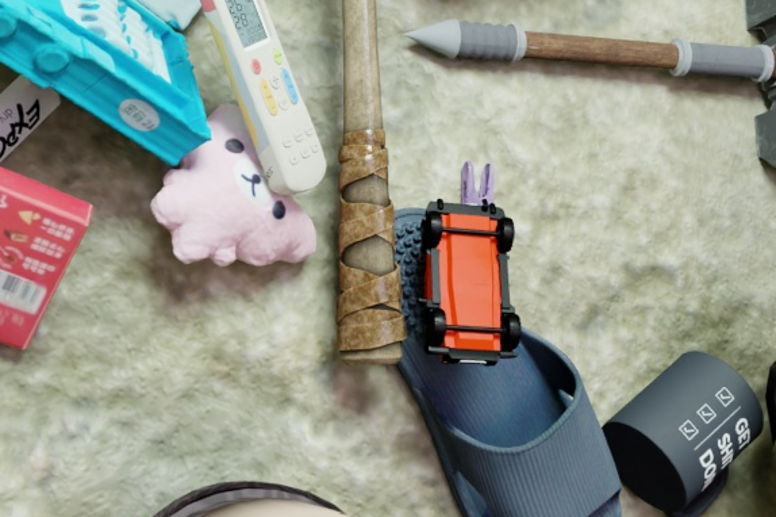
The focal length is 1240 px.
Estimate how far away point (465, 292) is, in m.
0.666
